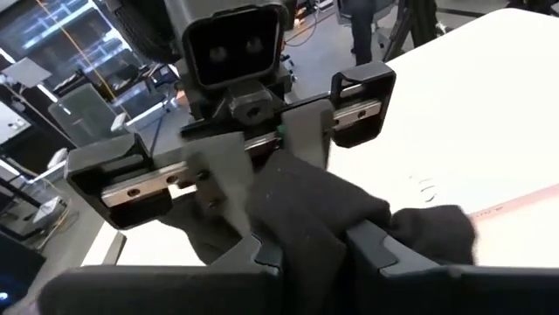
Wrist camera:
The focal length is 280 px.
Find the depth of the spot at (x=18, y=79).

3.077 metres

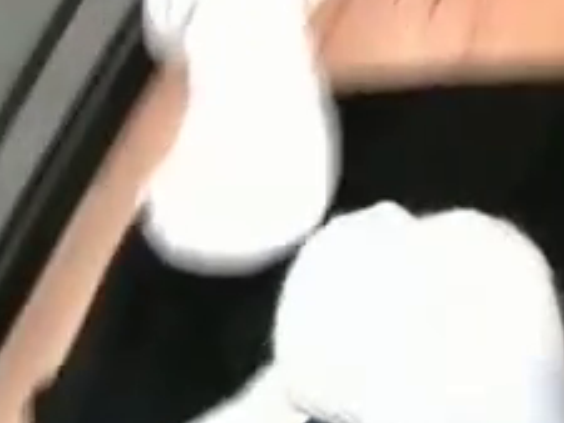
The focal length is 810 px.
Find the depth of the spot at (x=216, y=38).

0.406 metres

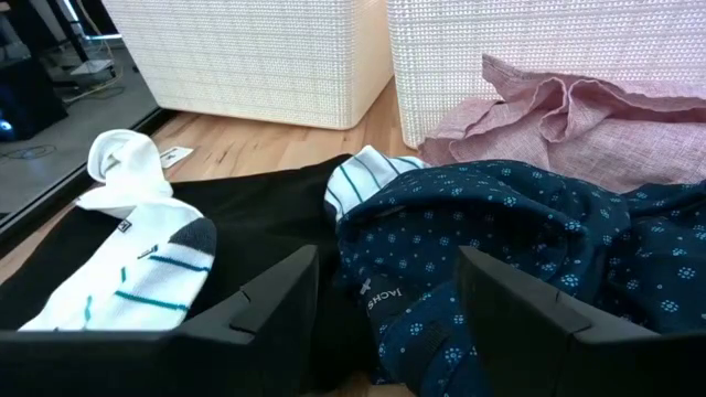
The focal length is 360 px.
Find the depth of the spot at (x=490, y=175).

0.217 metres

